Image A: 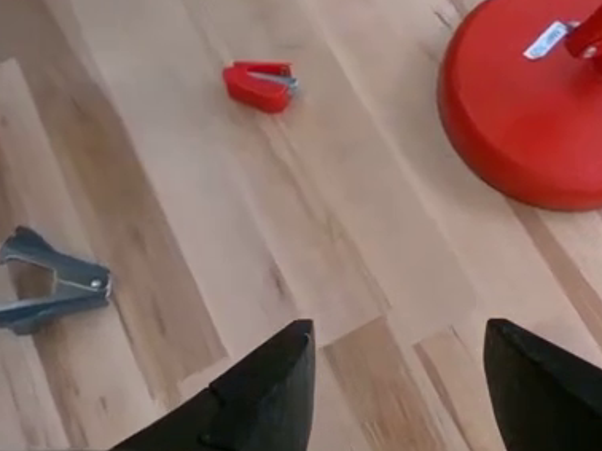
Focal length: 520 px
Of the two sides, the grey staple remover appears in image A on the left.
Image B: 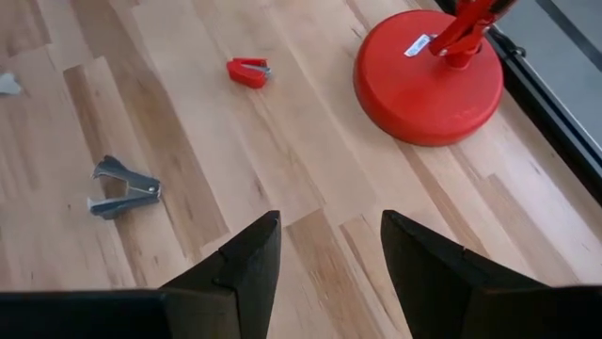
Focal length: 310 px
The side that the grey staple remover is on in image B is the left.
